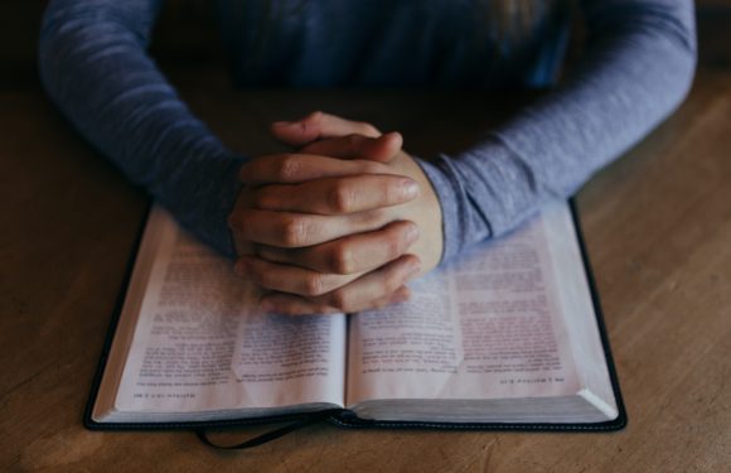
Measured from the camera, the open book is 0.583 m away.
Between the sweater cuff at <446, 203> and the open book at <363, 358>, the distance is 0.115 m.
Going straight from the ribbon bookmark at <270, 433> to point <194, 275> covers 0.125 m.
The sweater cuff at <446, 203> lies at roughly 0.629 m from the camera.
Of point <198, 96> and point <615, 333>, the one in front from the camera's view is point <615, 333>.
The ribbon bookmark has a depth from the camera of 0.563 m.
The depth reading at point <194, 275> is 0.636 m.
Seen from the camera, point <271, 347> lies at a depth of 0.594 m.
